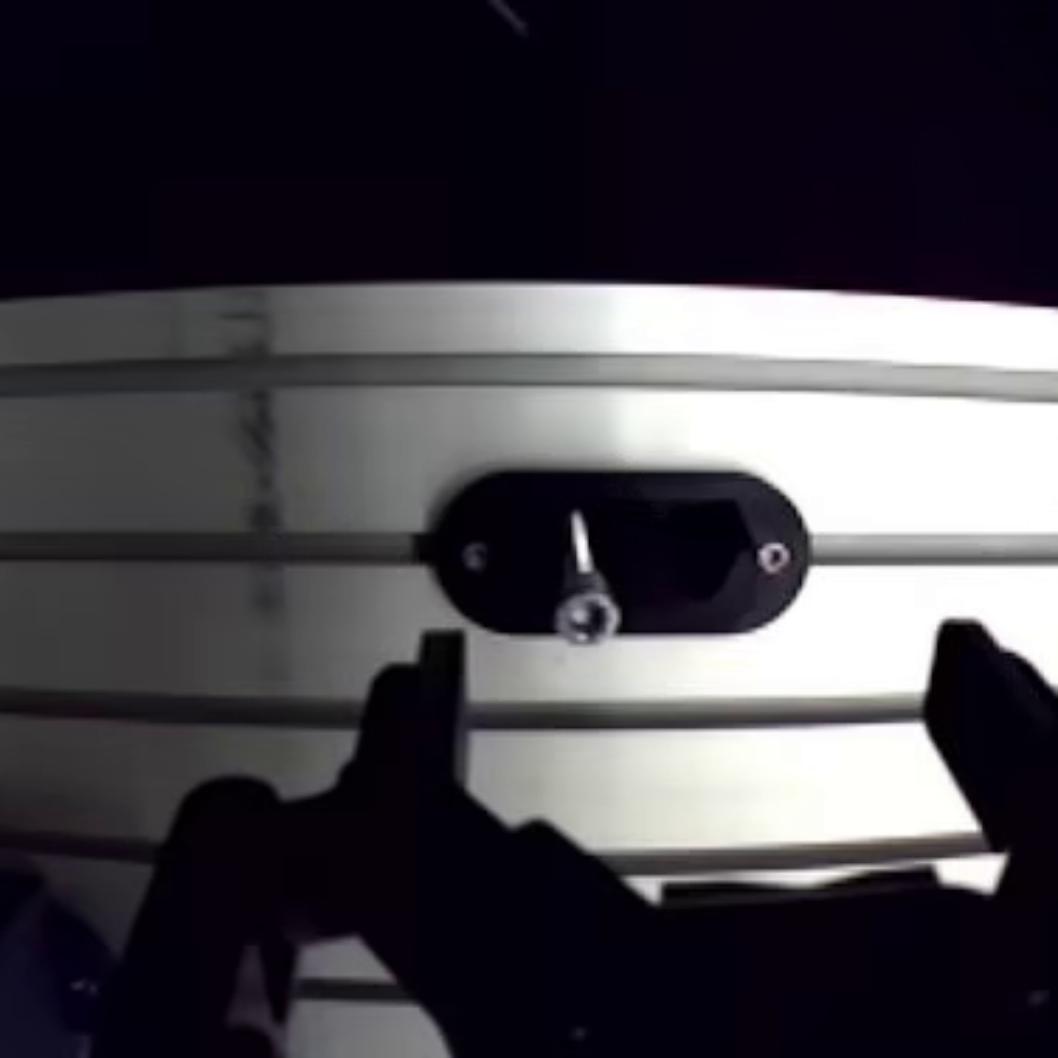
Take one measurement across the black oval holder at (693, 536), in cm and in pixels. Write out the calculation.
Physical size ≈ 10.9 cm
Edges: (420, 552), (811, 557)
Size in pixels = sqrt((811 - 420)^2 + (557 - 552)^2) = 391 px
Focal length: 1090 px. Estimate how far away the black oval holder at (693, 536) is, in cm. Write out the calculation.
Distance = focal length * physical size / size in pixels = 1090 * 10.9 / 391 = 30.4 cm
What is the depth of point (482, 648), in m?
0.309
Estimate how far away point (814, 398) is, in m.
0.296
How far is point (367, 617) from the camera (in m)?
0.307
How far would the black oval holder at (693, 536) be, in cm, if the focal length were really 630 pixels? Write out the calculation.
Distance = focal length * physical size / size in pixels = 630 * 10.9 / 391 = 17.6 cm
